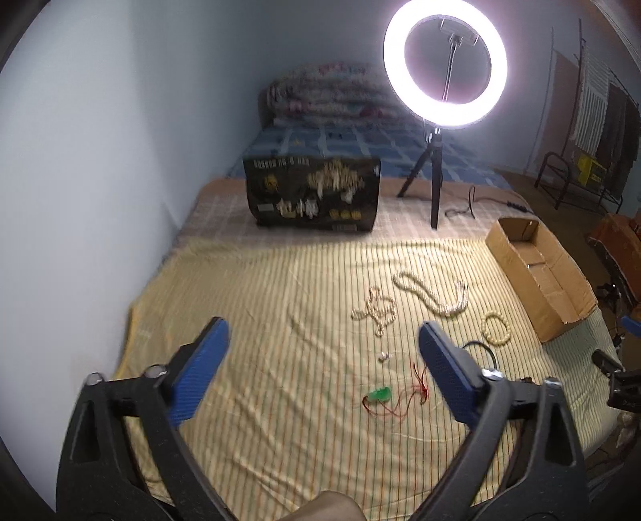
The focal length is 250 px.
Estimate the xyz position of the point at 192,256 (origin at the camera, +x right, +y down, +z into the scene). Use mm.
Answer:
(-233, 7, 404)

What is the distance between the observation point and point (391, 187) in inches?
23.61

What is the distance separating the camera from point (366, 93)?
3.177ft

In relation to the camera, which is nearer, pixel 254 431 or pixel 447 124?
pixel 254 431

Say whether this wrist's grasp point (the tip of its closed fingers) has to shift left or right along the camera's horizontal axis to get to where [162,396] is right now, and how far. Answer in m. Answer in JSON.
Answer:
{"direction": "left", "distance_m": 0.051}

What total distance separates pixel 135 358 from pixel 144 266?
166 mm

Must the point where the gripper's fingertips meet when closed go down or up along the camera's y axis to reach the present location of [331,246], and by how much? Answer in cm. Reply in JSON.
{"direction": "up", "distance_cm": 4.6}

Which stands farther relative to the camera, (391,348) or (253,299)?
(253,299)

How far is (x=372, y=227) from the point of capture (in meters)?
0.464

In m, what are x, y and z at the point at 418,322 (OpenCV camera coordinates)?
(0.137, 0.098, 0.321)

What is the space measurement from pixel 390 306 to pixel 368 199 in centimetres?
18.9

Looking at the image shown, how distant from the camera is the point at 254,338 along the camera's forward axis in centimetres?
30.5

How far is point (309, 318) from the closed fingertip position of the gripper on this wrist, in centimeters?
20.9

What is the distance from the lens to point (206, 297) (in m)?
0.347

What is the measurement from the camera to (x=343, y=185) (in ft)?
1.357

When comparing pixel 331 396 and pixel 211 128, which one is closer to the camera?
pixel 331 396

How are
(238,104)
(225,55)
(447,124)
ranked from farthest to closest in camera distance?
(238,104) → (225,55) → (447,124)

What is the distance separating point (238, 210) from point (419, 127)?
45.08 inches

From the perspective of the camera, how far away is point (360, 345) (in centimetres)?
30.1

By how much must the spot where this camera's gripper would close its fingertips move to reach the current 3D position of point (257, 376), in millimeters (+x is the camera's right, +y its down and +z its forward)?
(-77, 115, 134)

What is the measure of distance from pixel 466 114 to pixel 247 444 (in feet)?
2.026

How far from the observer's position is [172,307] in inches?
12.85

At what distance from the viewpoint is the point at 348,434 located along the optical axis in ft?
0.716

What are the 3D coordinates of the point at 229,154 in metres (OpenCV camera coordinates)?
(-0.304, -0.327, 0.738)

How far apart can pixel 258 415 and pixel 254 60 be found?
1.212 meters

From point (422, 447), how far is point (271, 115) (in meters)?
1.309

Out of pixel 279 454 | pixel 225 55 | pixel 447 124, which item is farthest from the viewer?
pixel 225 55
